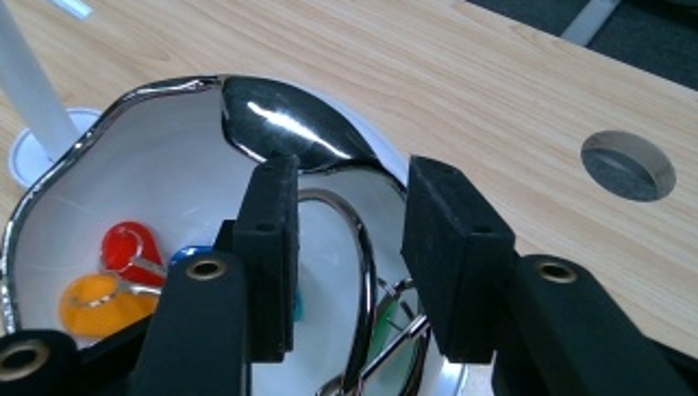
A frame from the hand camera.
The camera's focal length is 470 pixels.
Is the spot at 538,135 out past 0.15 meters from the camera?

Yes

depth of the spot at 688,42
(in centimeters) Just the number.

138.5

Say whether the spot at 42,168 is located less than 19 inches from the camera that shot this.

Yes

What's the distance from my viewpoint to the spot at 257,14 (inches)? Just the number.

13.1

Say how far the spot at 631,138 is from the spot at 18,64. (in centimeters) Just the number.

32.2

